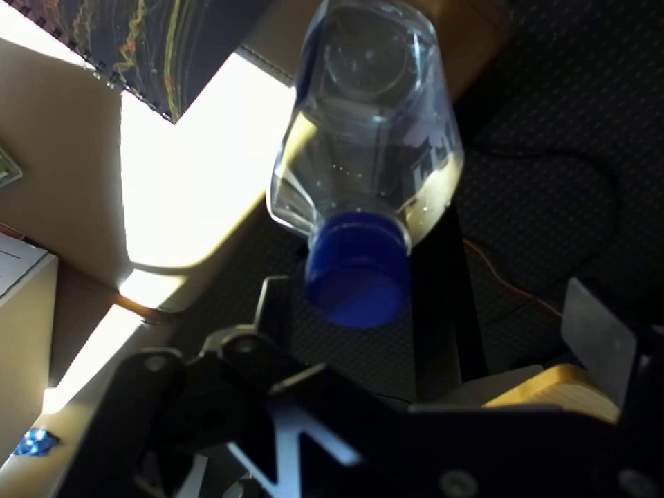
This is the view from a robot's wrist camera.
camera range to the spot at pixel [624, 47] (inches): 36.7
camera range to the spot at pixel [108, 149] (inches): 23.1
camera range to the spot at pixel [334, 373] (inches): 3.8
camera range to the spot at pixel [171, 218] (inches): 26.2
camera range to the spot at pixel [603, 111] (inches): 39.9
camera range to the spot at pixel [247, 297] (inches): 56.3
